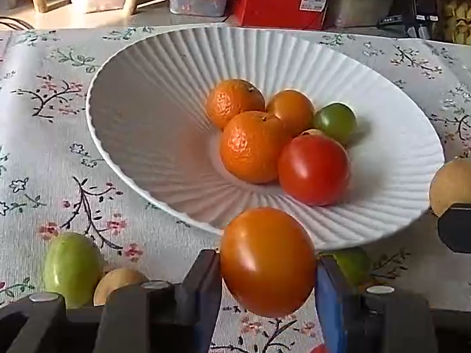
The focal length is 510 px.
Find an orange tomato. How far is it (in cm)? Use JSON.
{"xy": [268, 258], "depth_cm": 14.1}
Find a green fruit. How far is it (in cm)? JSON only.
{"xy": [74, 261], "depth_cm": 20.5}
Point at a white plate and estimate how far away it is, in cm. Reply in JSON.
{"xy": [150, 125], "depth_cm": 28.5}
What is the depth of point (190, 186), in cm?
25.4
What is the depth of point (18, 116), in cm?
29.4
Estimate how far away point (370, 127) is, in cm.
32.9
